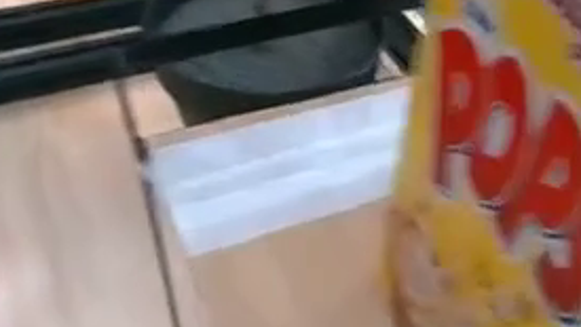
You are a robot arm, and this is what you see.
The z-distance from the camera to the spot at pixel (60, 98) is 46.4 cm.
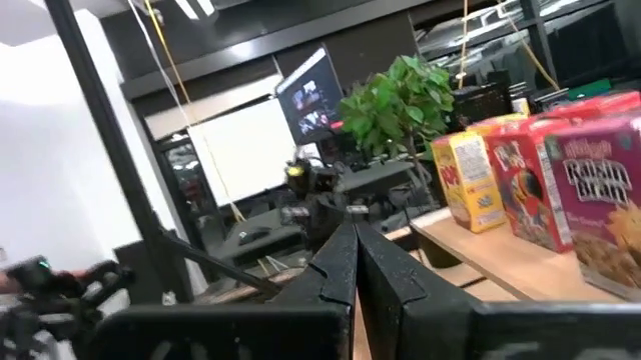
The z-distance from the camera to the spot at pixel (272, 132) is 349.0 cm.
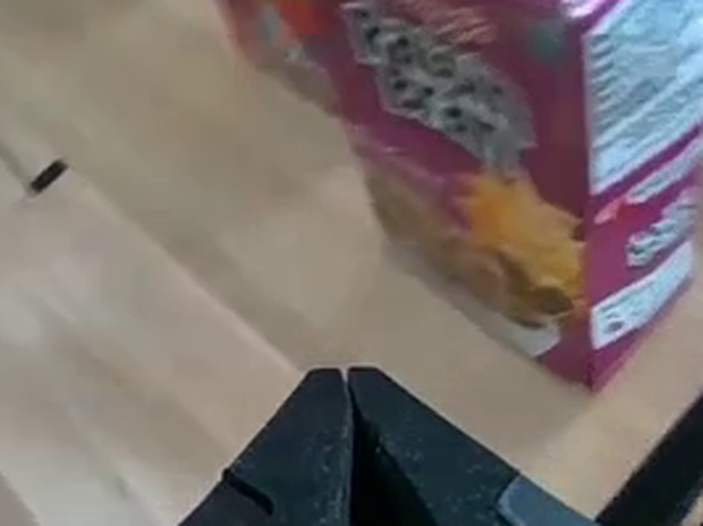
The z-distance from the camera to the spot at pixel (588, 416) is 22.0 cm.
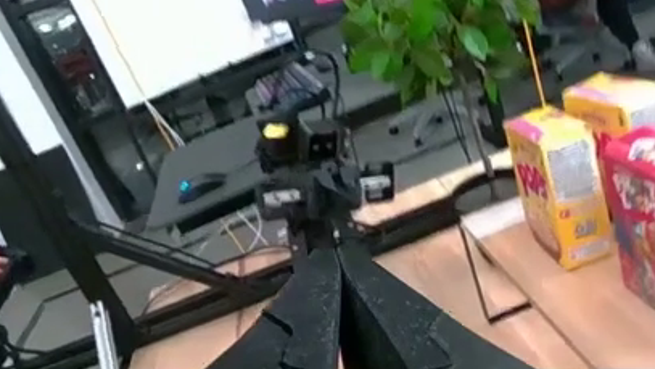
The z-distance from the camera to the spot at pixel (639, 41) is 332.1 cm.
